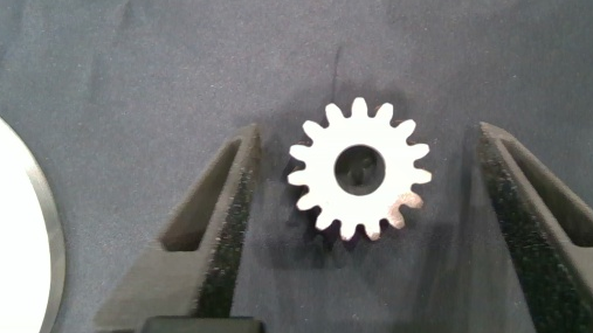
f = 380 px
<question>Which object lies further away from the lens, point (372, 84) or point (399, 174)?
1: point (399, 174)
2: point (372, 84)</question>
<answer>2: point (372, 84)</answer>
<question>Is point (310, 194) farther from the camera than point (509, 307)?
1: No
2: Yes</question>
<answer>1: No</answer>
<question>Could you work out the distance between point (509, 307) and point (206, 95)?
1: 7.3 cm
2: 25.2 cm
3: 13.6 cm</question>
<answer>3: 13.6 cm</answer>
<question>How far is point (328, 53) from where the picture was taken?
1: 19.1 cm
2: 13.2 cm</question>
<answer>2: 13.2 cm</answer>
